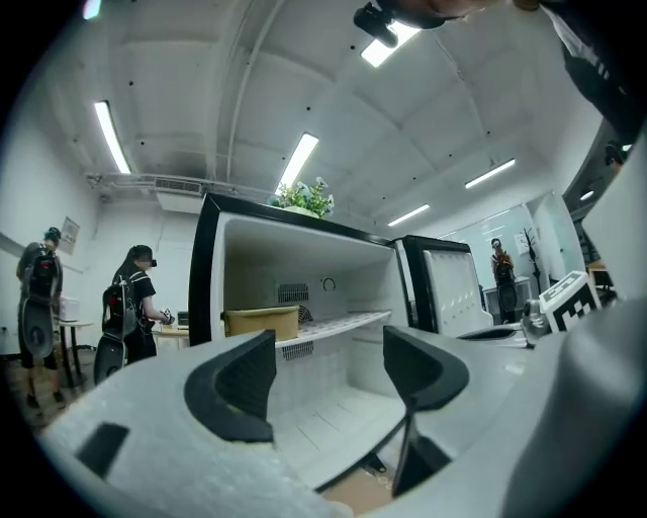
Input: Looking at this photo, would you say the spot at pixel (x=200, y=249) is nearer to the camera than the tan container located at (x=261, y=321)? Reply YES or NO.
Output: YES
